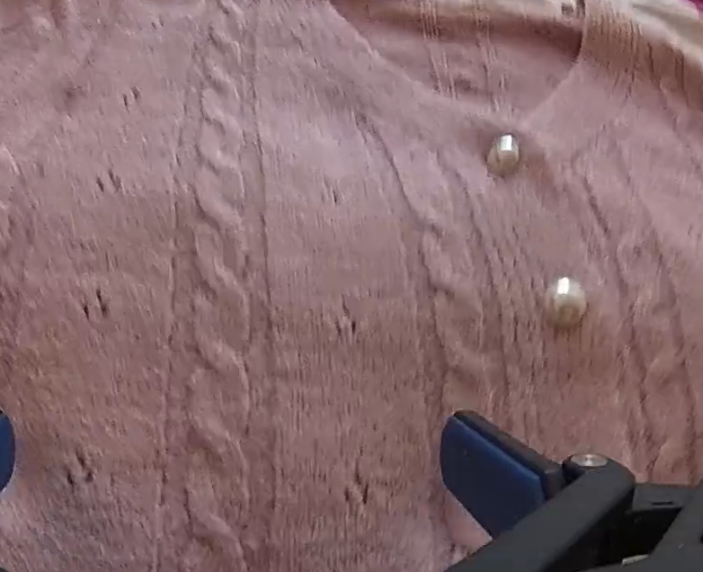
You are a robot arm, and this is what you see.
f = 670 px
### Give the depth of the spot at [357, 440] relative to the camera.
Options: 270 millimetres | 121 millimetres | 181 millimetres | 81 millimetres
181 millimetres

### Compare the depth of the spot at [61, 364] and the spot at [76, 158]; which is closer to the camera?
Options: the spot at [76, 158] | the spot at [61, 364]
the spot at [61, 364]

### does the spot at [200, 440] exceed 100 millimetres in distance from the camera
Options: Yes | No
Yes

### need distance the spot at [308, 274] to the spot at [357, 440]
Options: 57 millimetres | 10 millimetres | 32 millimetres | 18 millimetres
57 millimetres

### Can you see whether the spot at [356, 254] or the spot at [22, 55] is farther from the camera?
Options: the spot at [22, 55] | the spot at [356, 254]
the spot at [22, 55]

